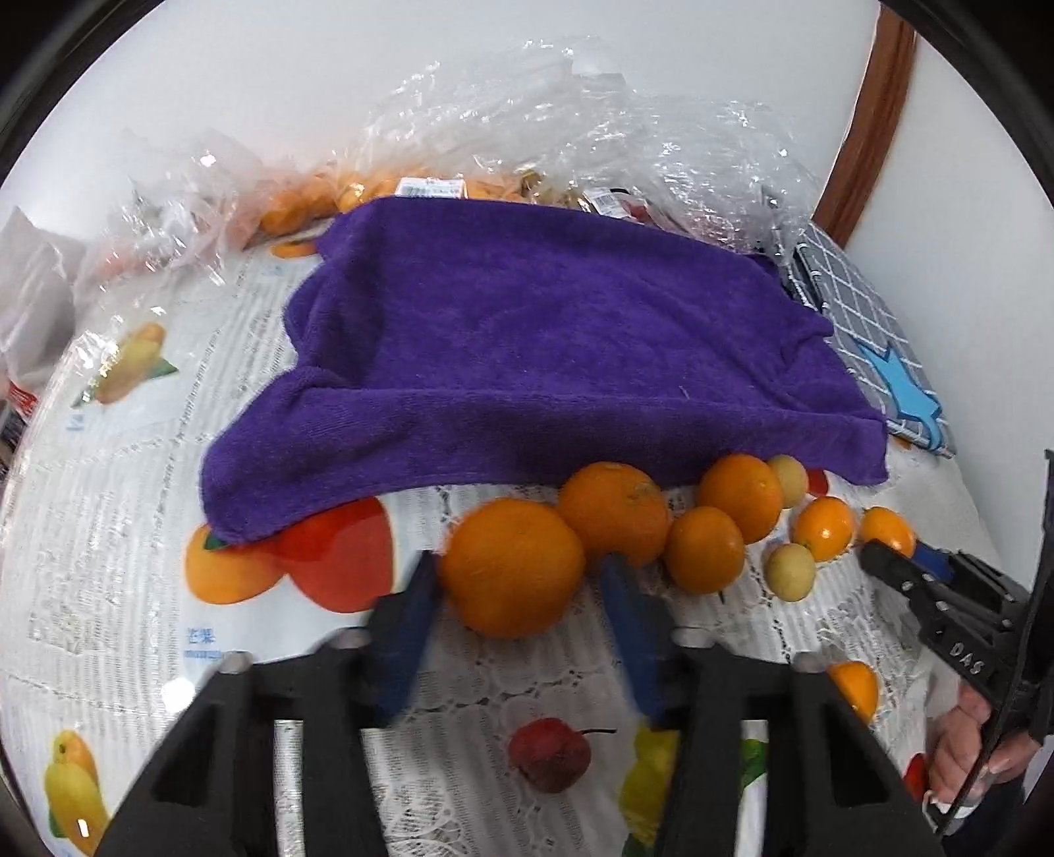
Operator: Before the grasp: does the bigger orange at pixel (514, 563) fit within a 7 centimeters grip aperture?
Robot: yes
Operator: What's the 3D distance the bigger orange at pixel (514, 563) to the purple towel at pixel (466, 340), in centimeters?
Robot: Close to 13.2 centimeters.
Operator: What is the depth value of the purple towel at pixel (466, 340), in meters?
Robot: Looks like 0.200 meters.
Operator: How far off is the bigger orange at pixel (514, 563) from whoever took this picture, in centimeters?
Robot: Somewhere near 10.4 centimeters.
